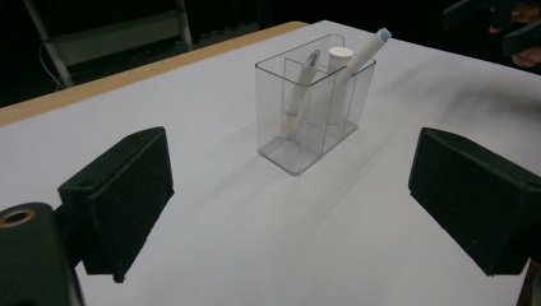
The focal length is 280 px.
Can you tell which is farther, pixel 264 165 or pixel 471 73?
pixel 471 73

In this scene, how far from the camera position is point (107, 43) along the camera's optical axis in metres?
1.549

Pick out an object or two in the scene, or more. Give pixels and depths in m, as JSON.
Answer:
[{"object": "holder", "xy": [313, 106], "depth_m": 0.238}, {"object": "white tube", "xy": [341, 82], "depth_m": 0.254}, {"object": "white pen", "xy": [365, 50], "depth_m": 0.257}]

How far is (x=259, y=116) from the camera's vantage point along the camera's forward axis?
277 millimetres

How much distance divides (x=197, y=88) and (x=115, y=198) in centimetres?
38.5

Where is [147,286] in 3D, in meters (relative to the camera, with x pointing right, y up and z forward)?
(-0.090, -0.097, 0.201)

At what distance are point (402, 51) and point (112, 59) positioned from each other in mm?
1989

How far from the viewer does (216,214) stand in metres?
0.249

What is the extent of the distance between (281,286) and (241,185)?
10.5 cm

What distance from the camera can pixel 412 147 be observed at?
1.059 feet

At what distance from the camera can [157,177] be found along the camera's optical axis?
84 mm

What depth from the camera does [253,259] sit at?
217mm

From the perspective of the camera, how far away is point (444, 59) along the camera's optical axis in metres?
0.517

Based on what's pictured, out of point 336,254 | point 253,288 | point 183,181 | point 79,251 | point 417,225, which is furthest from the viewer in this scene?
point 183,181

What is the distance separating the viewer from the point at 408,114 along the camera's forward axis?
37.5 centimetres

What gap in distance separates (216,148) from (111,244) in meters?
0.257

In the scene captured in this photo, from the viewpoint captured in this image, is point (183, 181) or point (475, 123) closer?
point (183, 181)

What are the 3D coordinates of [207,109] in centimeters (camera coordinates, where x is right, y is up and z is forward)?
(-8.7, 6.1, 38.3)
